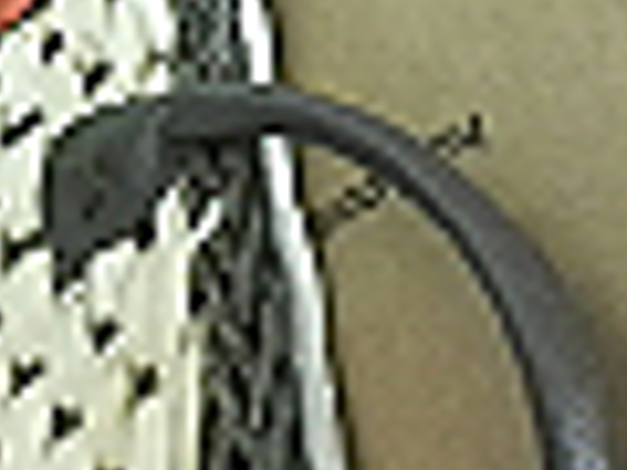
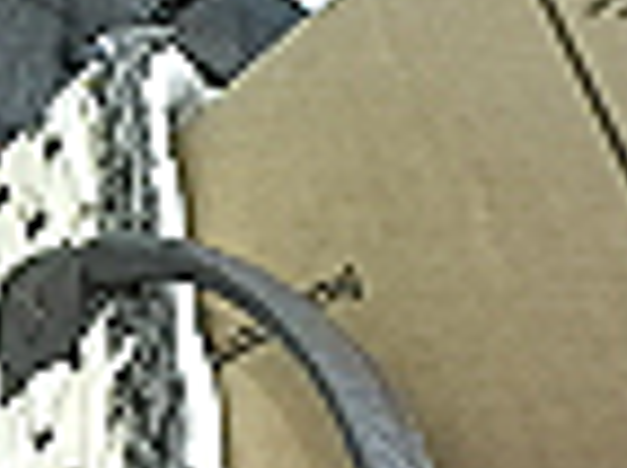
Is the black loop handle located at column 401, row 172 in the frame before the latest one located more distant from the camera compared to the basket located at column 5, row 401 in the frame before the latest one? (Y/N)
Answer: N
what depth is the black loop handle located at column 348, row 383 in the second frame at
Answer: Roughly 13.2 cm
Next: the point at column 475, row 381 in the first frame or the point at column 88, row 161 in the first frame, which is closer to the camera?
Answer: The point at column 475, row 381 in the first frame
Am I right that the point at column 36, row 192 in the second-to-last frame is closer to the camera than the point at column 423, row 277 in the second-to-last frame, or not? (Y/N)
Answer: N
